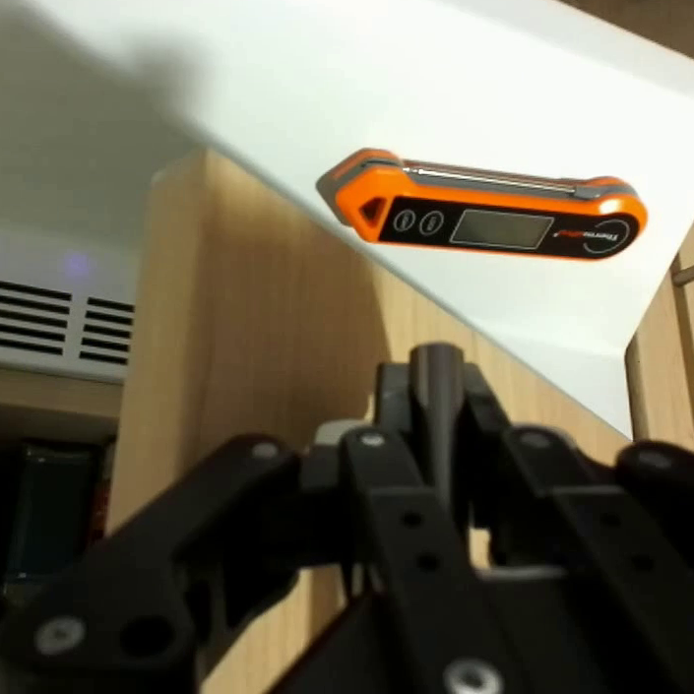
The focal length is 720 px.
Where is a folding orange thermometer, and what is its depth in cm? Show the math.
Position in the image: (409, 203)
Edges: (318, 189), (643, 227)
Span in pixels = √((643 - 318)² + (227 - 189)²) = 327 px
True span ≈ 15.7 cm
Depth = focal length · true span / span in pixels = 720 · 15.7 / 327 = 34.6 cm
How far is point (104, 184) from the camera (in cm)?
31.9
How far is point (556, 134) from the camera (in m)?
0.33
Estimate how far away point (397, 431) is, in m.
0.13
